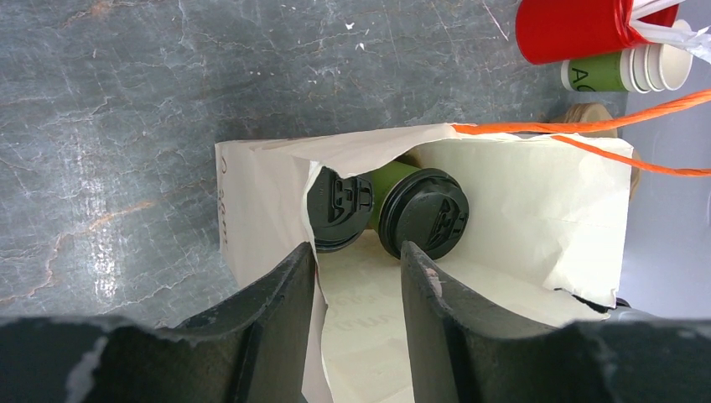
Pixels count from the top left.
**Question:** Tell me which of the point at 306,182 and the point at 30,125 is more distant from the lens.
**Answer:** The point at 30,125

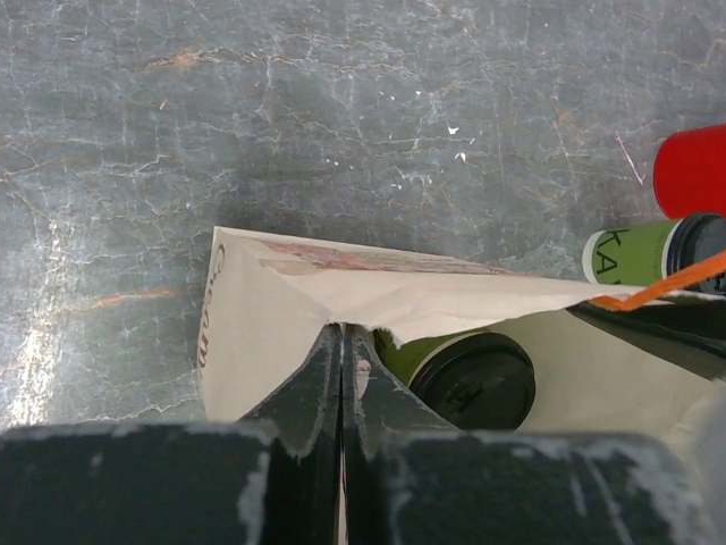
**Question:** Tell me which of the point at 16,216 and the point at 474,120 is more distant from the lens.
**Answer:** The point at 474,120

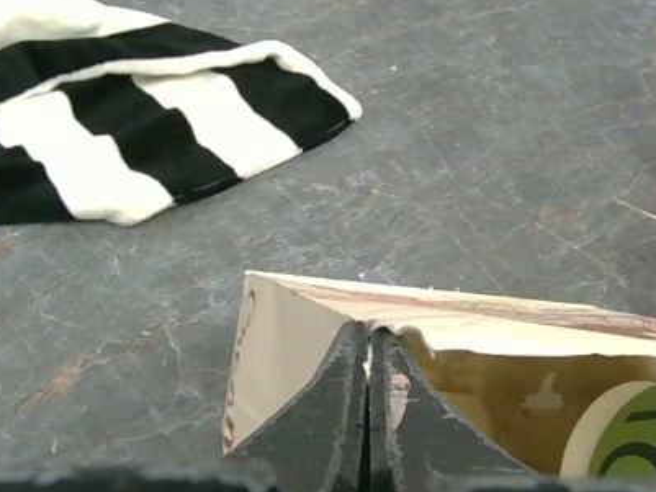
**Question:** Tell me which of the point at 4,411 and the point at 67,113 is more distant from the lens.
**Answer:** The point at 67,113

